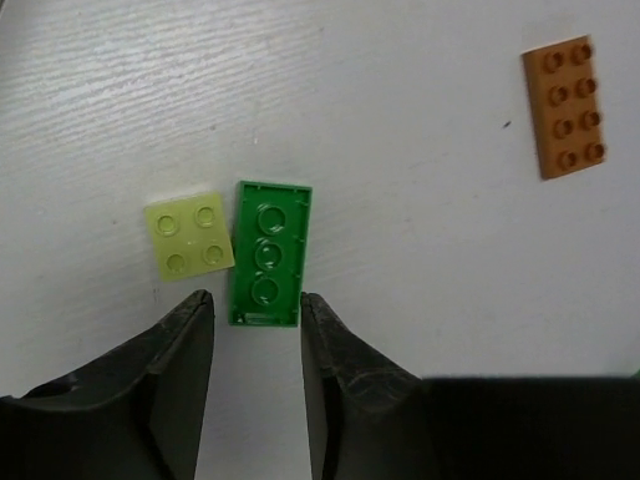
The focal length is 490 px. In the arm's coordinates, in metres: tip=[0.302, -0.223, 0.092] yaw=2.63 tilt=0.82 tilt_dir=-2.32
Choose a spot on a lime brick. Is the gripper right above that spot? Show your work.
Lime brick: at (187, 228)
Going straight down, the gripper lands at: (225, 273)
Offset right in the picture ≈ -0.016 m
Offset up in the picture ≈ 0.021 m
Picture right, in the arm's axes = (cos(yaw), sin(yaw)) = (cos(2.63), sin(2.63)) = (-0.872, 0.490)
Picture up, in the arm's axes = (-sin(yaw), cos(yaw)) = (-0.490, -0.872)
Move = offset right * picture right + offset up * picture up = -0.016 * (-0.872, 0.490) + 0.021 * (-0.490, -0.872) = (0.004, -0.026) m
Goal = tip + move = (0.302, -0.223) + (0.004, -0.026) = (0.306, -0.249) m
Length of the move = sqrt(0.004^2 + (-0.026)^2) = 0.026 m
Lined up (within 0.02 m)? 0.026 >= 0.02, so no
